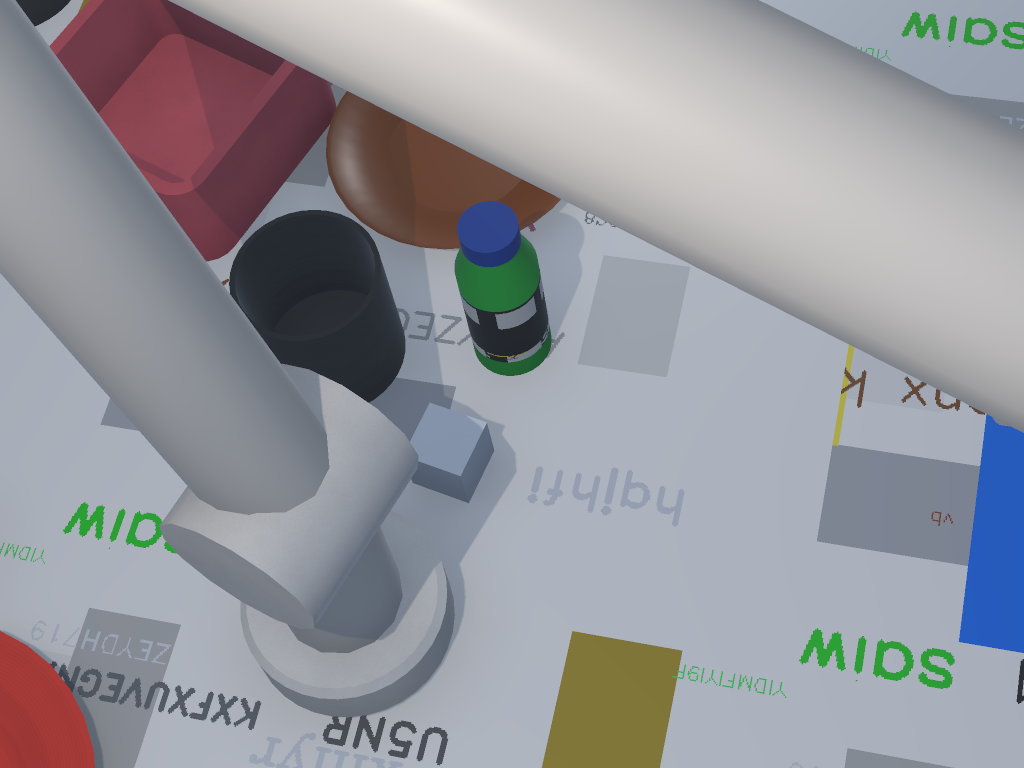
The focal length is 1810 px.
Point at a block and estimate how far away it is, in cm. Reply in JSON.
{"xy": [451, 452], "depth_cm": 91.2}
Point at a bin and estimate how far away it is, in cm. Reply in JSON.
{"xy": [189, 104], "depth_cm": 107.5}
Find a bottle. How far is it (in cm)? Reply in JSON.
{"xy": [501, 290], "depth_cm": 89.4}
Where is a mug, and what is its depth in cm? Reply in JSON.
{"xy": [318, 293], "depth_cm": 100.0}
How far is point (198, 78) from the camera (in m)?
1.083
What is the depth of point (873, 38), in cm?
104.7
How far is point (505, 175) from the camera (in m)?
1.024
